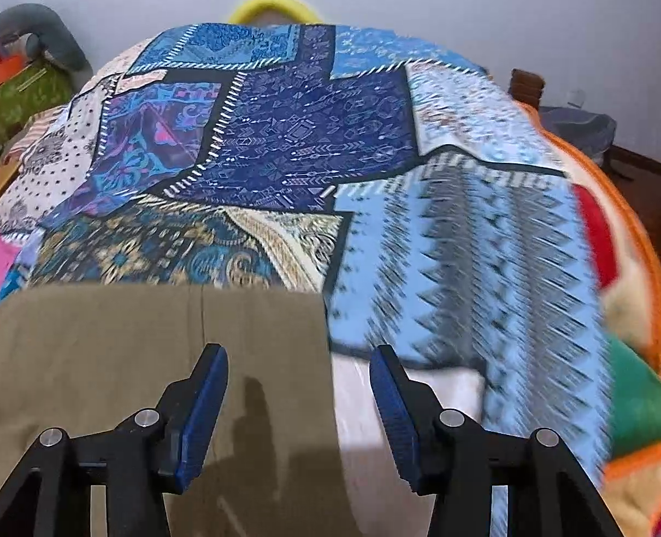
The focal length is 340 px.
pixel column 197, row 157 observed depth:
318 mm
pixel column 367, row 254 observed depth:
196 mm
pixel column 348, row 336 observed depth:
170 mm
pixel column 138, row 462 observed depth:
55 mm
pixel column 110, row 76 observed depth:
368 mm
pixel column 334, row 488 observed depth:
121 mm
